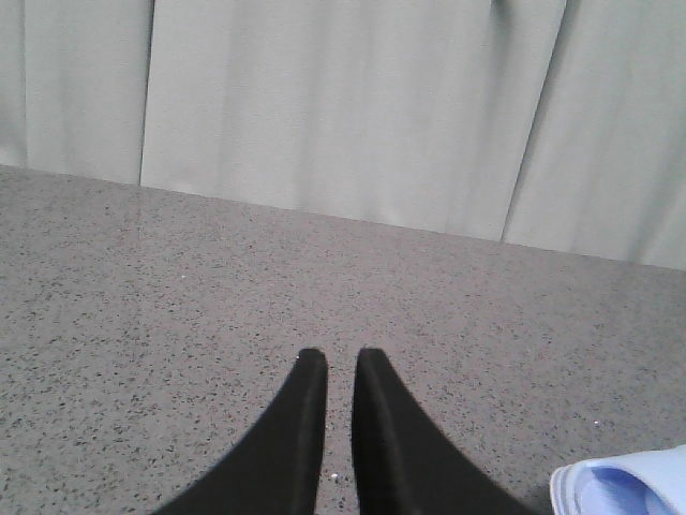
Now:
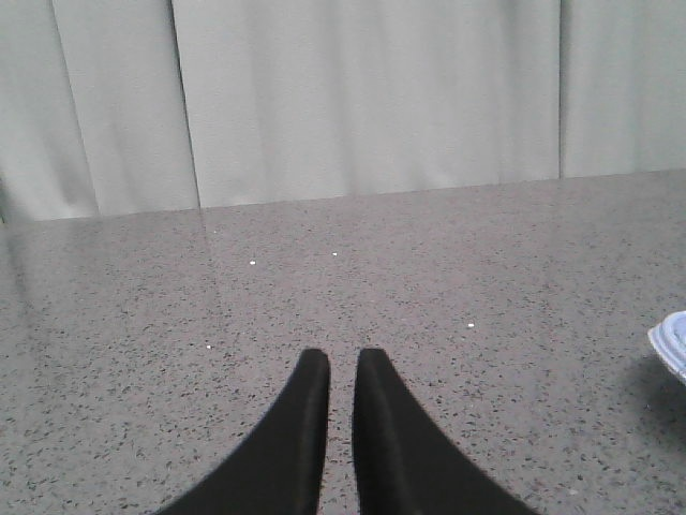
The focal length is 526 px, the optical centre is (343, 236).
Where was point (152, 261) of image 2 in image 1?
[74, 245]
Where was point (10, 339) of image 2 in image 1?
out of view
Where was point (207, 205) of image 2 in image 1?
[148, 184]
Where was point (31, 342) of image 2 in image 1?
out of view
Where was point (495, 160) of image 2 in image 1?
[447, 209]
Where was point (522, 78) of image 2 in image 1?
[491, 140]
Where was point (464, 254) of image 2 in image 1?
[397, 316]
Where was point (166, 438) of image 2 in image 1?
[50, 496]
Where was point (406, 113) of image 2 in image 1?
[374, 143]
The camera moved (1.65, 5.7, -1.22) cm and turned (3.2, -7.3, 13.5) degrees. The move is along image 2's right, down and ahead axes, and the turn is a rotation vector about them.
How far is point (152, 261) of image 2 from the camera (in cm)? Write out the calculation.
Match in image 1: (74, 245)
Lens distortion: small
With the camera's turn undone = (74, 245) rotated by (-3.2, 7.3, -13.5) degrees = (164, 325)
Disparity in y = 325 - 261 = 64 px
Pixels from centre = 325 - 236 = 89 px
Depth = (focal length * move down - pixels from centre * move ahead) / disparity = (526 * 5.7 - 89 * (-1.22)) / 64 = (2998.2 - (-108.58)) / 64 = 3106.78 / 64 = 48.5 cm
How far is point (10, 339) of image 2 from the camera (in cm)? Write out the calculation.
Match in image 1: out of view, so can't triangulate
Depth by eye ≈ 36.5 cm
